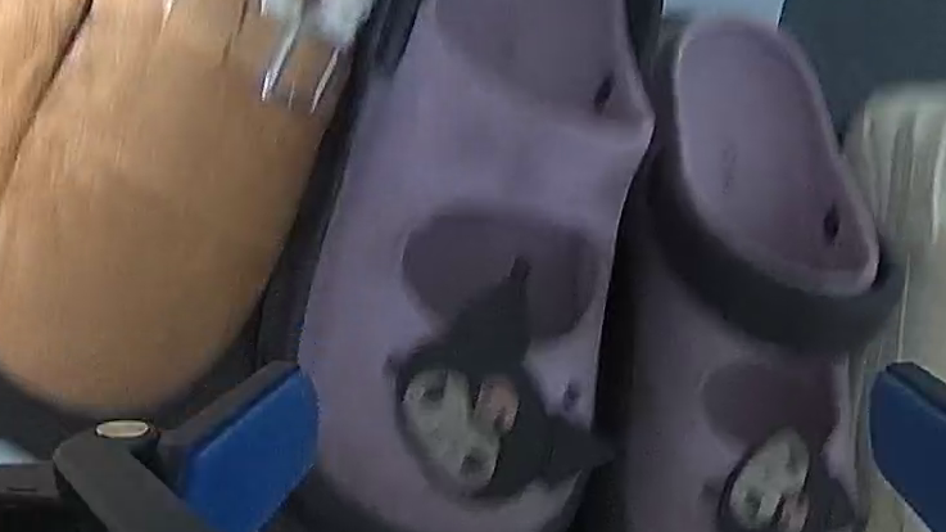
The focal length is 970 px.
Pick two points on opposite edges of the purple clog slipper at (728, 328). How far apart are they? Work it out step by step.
Physical size ≈ 8.6 cm
Endpoints: (628, 315), (857, 346)
Size in the image = √((857 - 628)² + (346 - 315)²) = 231 px
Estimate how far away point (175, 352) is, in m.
0.271
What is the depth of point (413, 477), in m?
0.279
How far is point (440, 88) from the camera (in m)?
0.302
